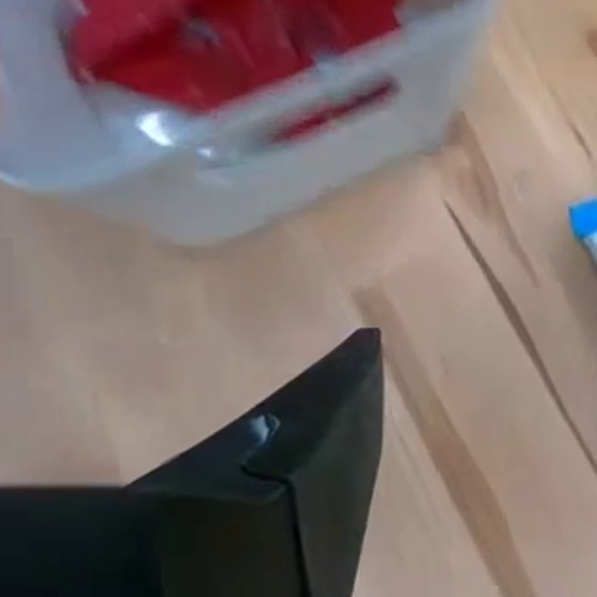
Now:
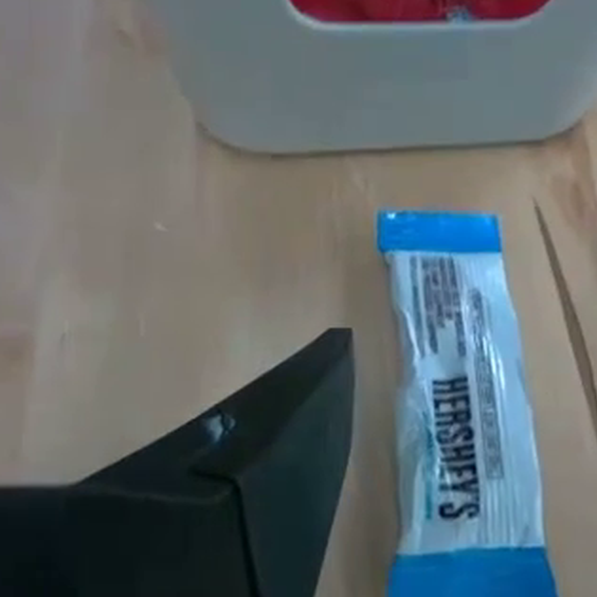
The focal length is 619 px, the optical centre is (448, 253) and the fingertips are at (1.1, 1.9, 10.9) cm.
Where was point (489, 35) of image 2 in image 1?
[363, 125]
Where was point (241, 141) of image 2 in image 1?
[196, 240]
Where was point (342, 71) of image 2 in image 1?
[258, 185]
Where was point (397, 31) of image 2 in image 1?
[291, 153]
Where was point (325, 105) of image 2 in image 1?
[252, 204]
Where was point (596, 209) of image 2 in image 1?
[494, 187]
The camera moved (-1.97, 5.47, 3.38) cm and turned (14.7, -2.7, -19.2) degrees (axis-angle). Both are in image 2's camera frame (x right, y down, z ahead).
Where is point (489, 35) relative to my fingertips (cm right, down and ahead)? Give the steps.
In image 1: (363, 125)
Lens distortion: small
Without the rotation = (363, 125) rotated by (-14.7, 2.7, 19.2) degrees = (413, 268)
Parallax in y = 268 - 35 = 233 px
Pixels from centre = 268 - 253 = 15 px
Depth = (focal length * move down - pixels from centre * move ahead) / parallax = (619 * 5.47 - 15 * 3.38) / 233 = (3385.93 - 50.7) / 233 = 3335.23 / 233 = 14.3 cm
Right of the camera = (x - centre x) * depth / focal length = (489 - 448) * 14.3 / 619 = 0.9 cm
Down from the camera = (y - centre y) * depth / focal length = (35 - 253) * 14.3 / 619 = -5.0 cm
From the fingertips = (right, down, depth) - fingertips = (0.9, -5.0, 14.3) - (1.1, 1.9, 10.9) = (-0.2, -6.9, 3.4) cm
Between the fingers? no
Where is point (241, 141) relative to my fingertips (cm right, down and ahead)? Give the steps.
In image 1: (196, 240)
Lens distortion: small
Without the rotation = (196, 240) rotated by (-14.7, 2.7, 19.2) degrees = (218, 319)
Parallax in y = 319 - 141 = 178 px
Pixels from centre = 319 - 253 = 66 px
Depth = (focal length * move down - pixels from centre * move ahead) / parallax = (619 * 5.47 - 66 * 3.38) / 178 = (3385.93 - 223.08) / 178 = 3162.85 / 178 = 17.8 cm
Right of the camera = (x - centre x) * depth / focal length = (241 - 448) * 17.8 / 619 = -6.0 cm
Down from the camera = (y - centre y) * depth / focal length = (141 - 253) * 17.8 / 619 = -3.2 cm
From the fingertips = (right, down, depth) - fingertips = (-6.0, -3.2, 17.8) - (1.1, 1.9, 10.9) = (-7.1, -5.1, 6.9) cm
Between the fingers? no
